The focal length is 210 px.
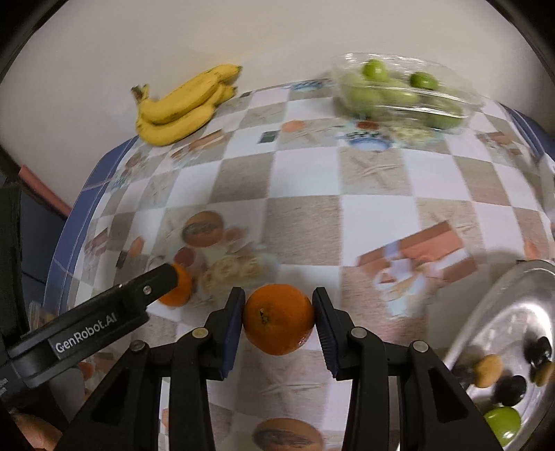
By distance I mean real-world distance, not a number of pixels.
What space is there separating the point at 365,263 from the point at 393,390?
3.75 inches

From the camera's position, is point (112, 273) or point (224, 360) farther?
point (112, 273)

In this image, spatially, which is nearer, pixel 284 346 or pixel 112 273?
pixel 284 346

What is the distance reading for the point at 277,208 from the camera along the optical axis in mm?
186

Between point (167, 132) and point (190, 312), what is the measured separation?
0.295 m

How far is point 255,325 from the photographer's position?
0.331ft

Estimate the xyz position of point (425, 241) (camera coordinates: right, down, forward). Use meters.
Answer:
(0.115, 0.003, 0.136)

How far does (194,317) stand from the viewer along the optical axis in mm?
165

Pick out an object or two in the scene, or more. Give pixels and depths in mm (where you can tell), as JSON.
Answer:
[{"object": "patterned tablecloth", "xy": [305, 187], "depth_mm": 186}, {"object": "shiny metal bowl", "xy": [500, 312]}]

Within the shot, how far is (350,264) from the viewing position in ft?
0.482

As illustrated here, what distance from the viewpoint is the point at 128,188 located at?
0.967 feet

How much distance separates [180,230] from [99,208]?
27.5cm

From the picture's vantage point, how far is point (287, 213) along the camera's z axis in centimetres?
18.1

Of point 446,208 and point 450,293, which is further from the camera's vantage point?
point 446,208

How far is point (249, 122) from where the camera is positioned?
0.265 m

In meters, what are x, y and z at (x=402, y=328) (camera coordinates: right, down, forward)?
(0.086, 0.061, 0.117)

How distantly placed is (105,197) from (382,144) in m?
0.477

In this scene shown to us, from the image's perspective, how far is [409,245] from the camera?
0.139 metres
